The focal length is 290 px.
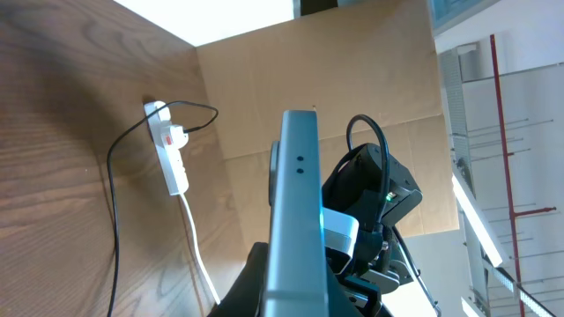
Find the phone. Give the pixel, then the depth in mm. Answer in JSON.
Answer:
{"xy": [295, 202], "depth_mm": 84}

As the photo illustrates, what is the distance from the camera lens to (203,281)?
718 millimetres

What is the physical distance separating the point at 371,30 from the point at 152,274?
3.025 feet

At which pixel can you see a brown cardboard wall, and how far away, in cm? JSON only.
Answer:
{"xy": [256, 98], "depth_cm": 102.0}

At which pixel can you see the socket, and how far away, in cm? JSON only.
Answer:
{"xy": [168, 153], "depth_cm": 62.3}

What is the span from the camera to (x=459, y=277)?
3782 millimetres

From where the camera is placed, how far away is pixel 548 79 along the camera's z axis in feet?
10.088

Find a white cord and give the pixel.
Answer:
[196,246]

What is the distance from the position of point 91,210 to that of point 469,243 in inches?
170.31

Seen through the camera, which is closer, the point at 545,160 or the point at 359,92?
the point at 359,92

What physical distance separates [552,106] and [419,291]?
13.007 ft

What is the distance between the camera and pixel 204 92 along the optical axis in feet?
3.369

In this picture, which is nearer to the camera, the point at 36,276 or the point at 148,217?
the point at 36,276

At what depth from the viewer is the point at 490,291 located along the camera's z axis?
3527 mm

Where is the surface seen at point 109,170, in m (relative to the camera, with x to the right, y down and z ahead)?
(-0.286, 0.018, 0.465)

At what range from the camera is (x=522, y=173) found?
3263 millimetres

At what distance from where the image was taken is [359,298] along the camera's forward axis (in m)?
0.204

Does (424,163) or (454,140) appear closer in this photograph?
(424,163)

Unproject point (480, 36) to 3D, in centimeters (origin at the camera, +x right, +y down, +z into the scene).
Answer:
(216.6, -135.5, 312.5)

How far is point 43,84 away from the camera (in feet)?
1.230

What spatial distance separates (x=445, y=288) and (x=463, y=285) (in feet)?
0.746
